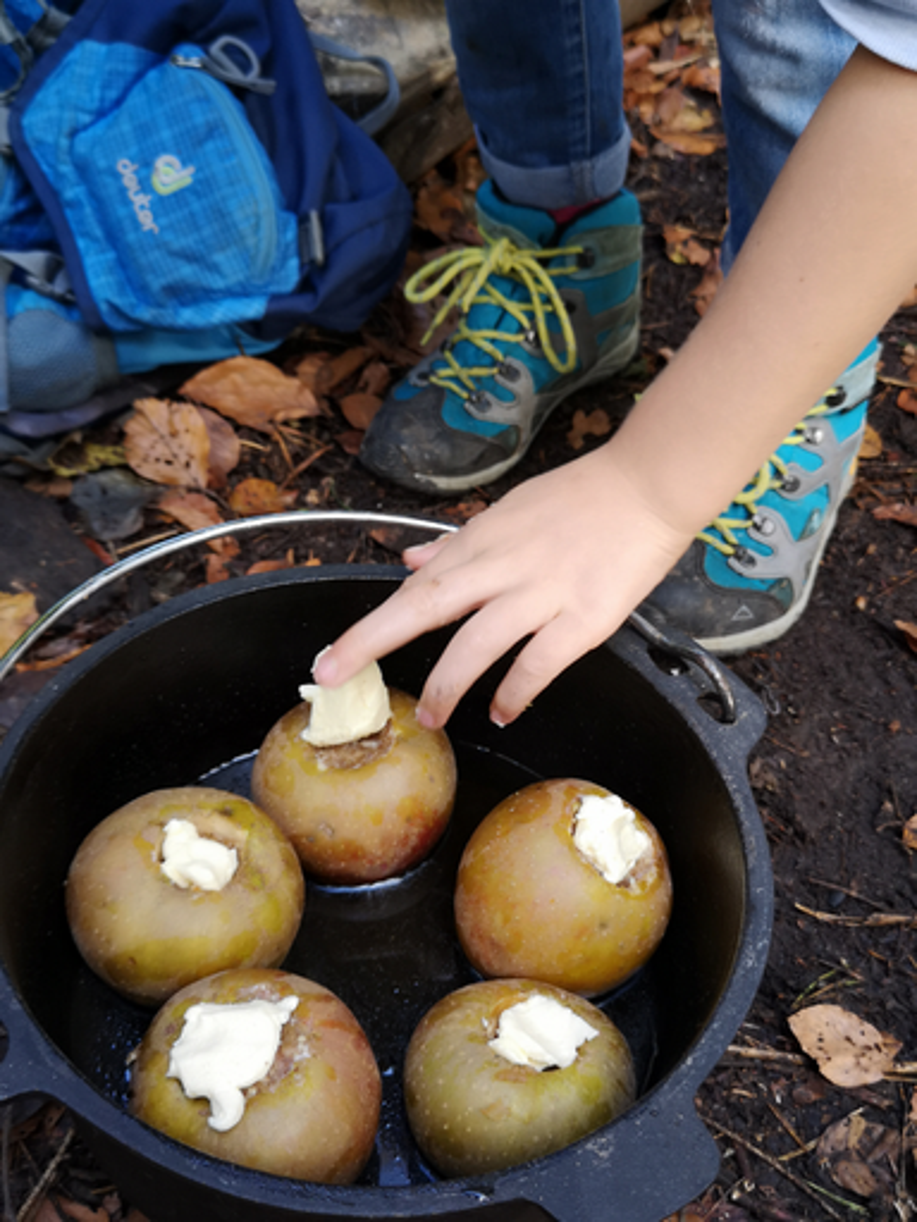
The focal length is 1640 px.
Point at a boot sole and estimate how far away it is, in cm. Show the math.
Pixel: (552, 402)
Edge pixels: (442, 492), (638, 340)
Size in pixels = √((638 − 442)² + (492 − 340)²) = 248 px
Actual size ≈ 13.3 cm
Distance from the camera = focal length × actual size / size in pixels = 1640 × 13.3 / 248 = 88.0 cm
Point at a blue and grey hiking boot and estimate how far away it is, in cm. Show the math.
Pixel: (512, 342)
Edge pixels: (397, 483), (629, 194)
Size in pixels = √((629 − 397)² + (483 − 194)²) = 371 px
Actual size ≈ 18.7 cm
Distance from the camera = focal length × actual size / size in pixels = 1640 × 18.7 / 371 = 82.7 cm
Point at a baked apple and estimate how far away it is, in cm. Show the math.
Pixel: (261, 1075)
Edge pixels: (146, 1034), (378, 1118)
Size in pixels = √((378 − 146)² + (1118 − 1034)²) = 247 px
Actual size ≈ 8.2 cm
Distance from the camera = focal length × actual size / size in pixels = 1640 × 8.2 / 247 = 54.4 cm
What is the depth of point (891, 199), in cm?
52.2
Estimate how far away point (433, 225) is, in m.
0.955
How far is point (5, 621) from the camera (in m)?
0.737
